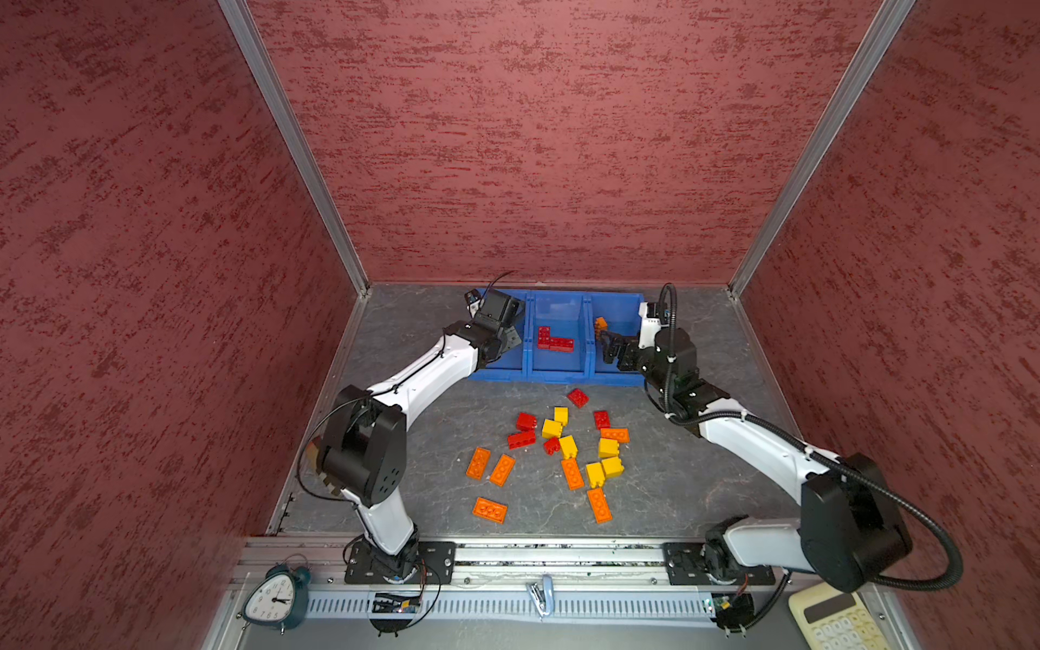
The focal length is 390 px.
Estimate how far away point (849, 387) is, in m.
0.825
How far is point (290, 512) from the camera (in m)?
0.837
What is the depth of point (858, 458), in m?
0.455
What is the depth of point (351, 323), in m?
1.206
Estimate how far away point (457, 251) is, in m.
1.170
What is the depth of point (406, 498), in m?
0.843
